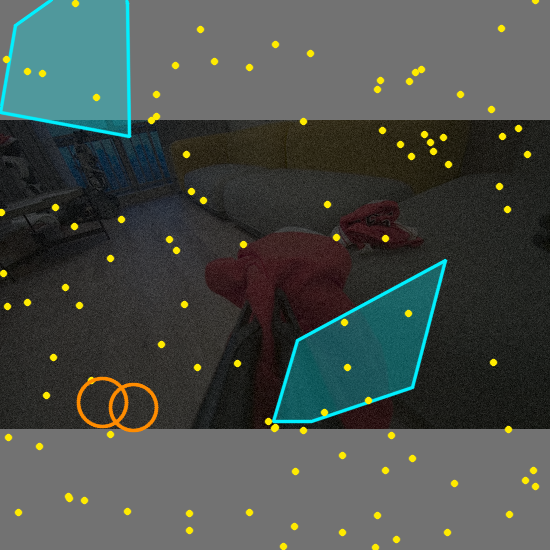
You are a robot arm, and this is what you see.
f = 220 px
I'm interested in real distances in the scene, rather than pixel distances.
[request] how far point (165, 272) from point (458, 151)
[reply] 1.642 m
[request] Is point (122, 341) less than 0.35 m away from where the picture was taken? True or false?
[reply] false
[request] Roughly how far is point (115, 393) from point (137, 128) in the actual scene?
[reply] 3.587 m
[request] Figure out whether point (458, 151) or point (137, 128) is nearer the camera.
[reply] point (458, 151)
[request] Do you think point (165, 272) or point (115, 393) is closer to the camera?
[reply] point (115, 393)
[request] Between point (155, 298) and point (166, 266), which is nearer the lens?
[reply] point (155, 298)
